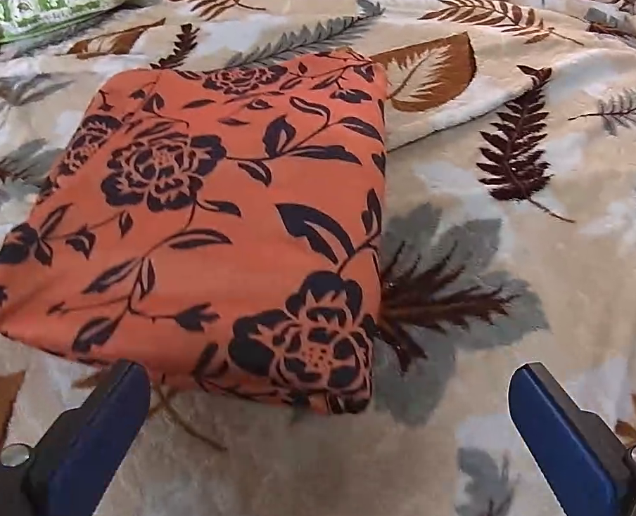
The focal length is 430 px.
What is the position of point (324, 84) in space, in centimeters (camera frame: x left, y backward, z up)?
(-0.5, -30.2, 12.7)

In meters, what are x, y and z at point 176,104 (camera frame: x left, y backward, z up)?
(0.107, -0.298, 0.114)

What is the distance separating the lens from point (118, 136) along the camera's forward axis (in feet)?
0.903

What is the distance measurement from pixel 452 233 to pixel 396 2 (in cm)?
36.9

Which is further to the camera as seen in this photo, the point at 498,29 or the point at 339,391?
the point at 498,29

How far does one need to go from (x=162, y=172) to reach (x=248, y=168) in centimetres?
5.6

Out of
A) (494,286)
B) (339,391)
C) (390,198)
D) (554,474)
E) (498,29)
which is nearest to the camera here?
(554,474)

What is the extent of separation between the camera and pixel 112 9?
1.756ft

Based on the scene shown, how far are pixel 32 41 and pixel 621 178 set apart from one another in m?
0.776

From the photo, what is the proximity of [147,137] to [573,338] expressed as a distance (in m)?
0.300

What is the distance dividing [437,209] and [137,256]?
0.191 metres

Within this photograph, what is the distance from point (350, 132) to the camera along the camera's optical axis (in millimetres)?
264

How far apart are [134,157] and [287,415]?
18.6 centimetres

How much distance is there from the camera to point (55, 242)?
8.82 inches

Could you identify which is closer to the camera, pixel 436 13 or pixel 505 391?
pixel 505 391

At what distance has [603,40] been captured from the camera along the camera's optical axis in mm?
411

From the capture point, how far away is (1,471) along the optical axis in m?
0.057

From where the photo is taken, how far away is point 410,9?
46.7 cm

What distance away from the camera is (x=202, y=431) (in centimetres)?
20.8

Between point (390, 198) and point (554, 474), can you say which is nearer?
point (554, 474)

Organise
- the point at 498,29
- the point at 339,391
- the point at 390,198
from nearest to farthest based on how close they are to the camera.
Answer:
the point at 339,391 < the point at 390,198 < the point at 498,29

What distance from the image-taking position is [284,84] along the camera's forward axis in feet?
1.014

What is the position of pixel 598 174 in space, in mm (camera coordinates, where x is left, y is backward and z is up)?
(-224, -289, 64)
